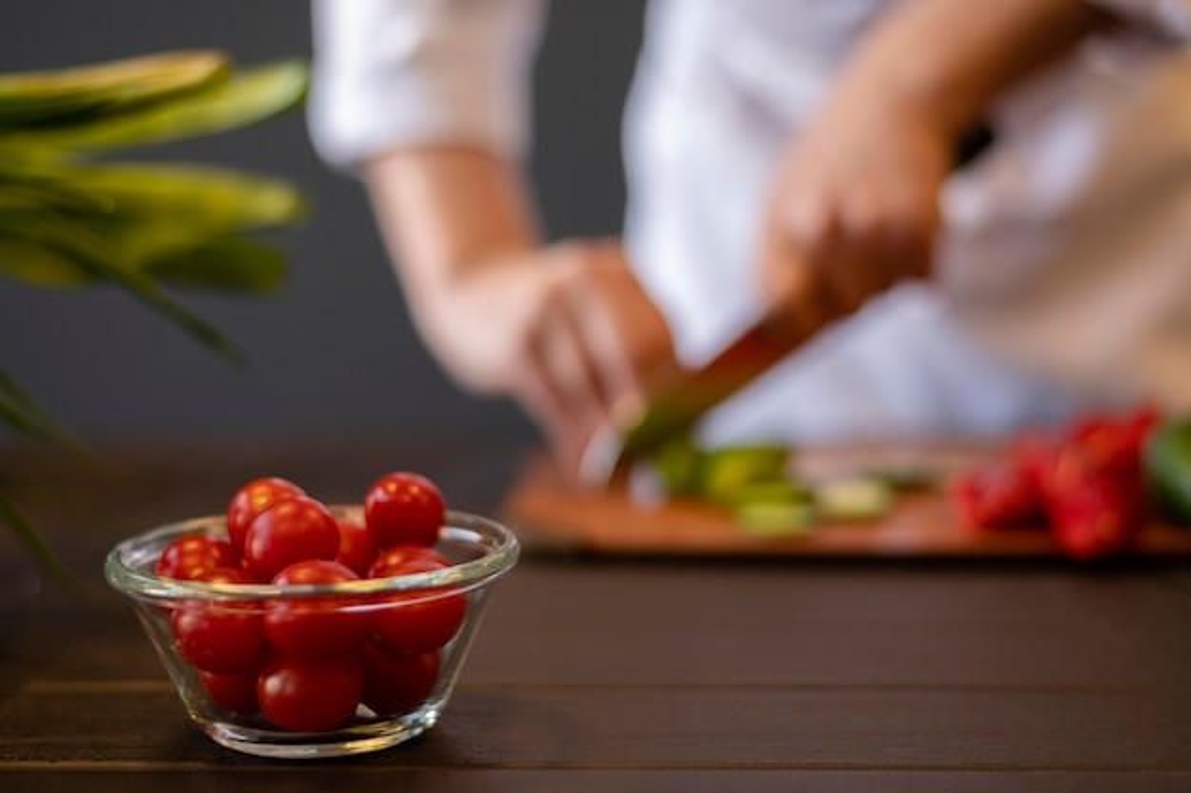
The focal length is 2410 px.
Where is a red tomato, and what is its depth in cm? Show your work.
Pixel: (314, 613)
Endpoints: (276, 575), (349, 649)
Apparent size = sqrt((349 - 276)^2 + (649 - 575)^2) = 104 px
Physical size: about 2.9 cm
Depth = focal length * physical size / apparent size = 2410 * 2.9 / 104 = 67.2 cm
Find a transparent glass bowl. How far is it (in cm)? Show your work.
Pixel: (333, 601)
Endpoints: (151, 639), (474, 632)
Apparent size = sqrt((474 - 151)^2 + (639 - 632)^2) = 323 px
Physical size: about 9.4 cm
Depth = focal length * physical size / apparent size = 2410 * 9.4 / 323 = 70.1 cm
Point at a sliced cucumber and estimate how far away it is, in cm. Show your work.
Pixel: (853, 499)
Endpoints: (815, 501), (893, 497)
Apparent size = sqrt((893 - 815)^2 + (501 - 497)^2) = 78 px
Physical size: about 3.4 cm
Depth = focal length * physical size / apparent size = 2410 * 3.4 / 78 = 105.1 cm
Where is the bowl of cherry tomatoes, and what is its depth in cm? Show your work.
Pixel: (314, 613)
Endpoints: (147, 628), (489, 594)
Apparent size = sqrt((489 - 147)^2 + (628 - 594)^2) = 344 px
Physical size: about 9.9 cm
Depth = focal length * physical size / apparent size = 2410 * 9.9 / 344 = 69.4 cm
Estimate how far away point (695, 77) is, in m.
1.390
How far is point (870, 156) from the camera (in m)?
1.114
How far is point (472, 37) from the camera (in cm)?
132.1
